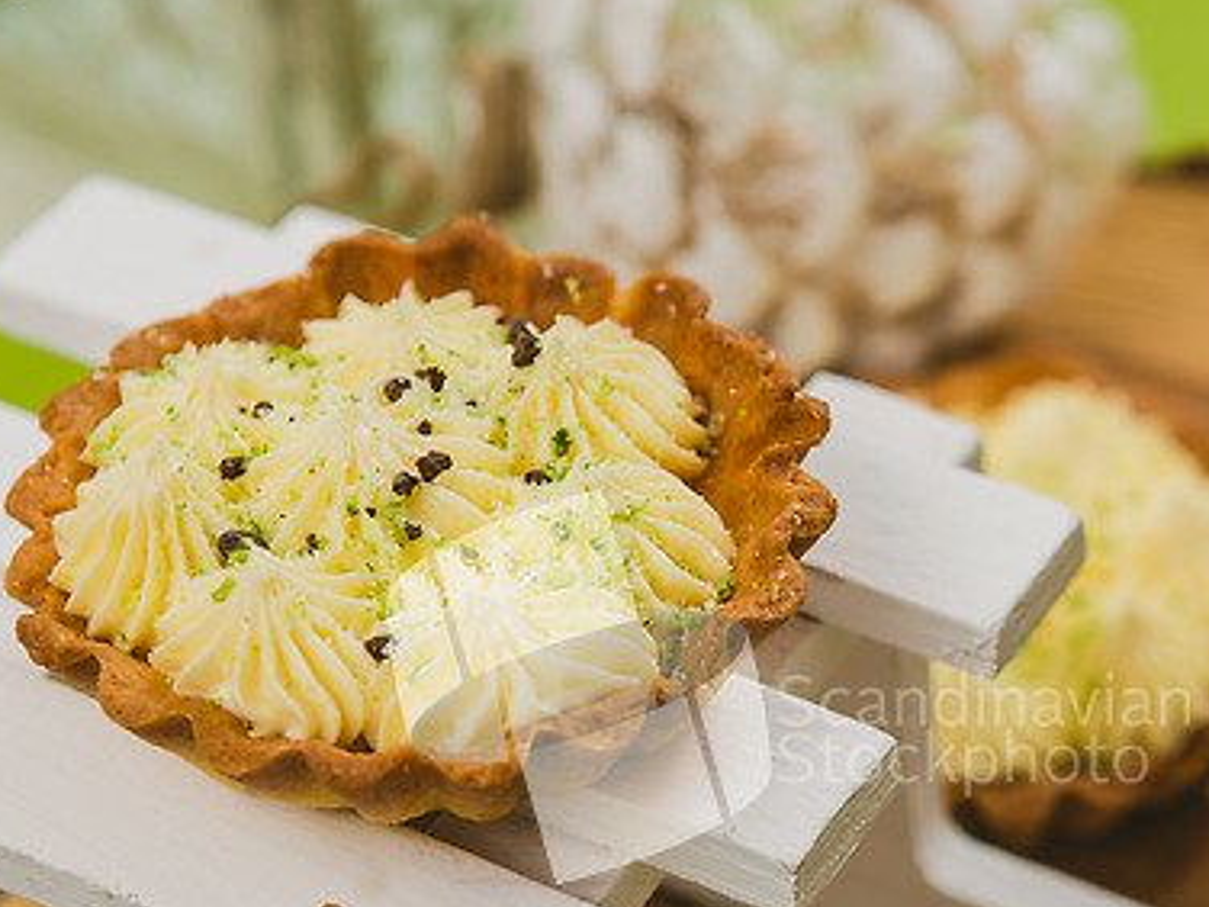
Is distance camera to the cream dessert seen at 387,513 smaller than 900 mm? Yep
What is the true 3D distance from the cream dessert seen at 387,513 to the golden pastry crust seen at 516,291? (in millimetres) ~48 mm
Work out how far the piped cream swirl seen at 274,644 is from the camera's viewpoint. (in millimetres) About 391 mm.
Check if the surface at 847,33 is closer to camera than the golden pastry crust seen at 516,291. Nope
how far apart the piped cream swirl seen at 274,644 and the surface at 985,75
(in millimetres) Straight line: 268 mm.
